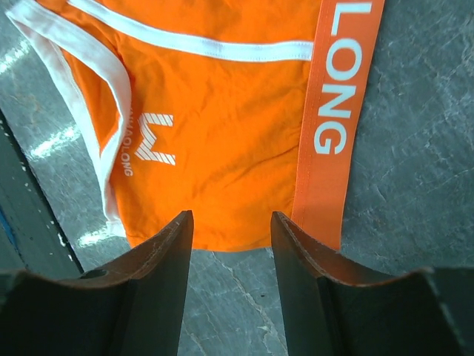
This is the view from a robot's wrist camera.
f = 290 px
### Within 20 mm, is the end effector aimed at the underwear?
no

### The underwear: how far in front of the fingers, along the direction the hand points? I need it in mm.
78 mm

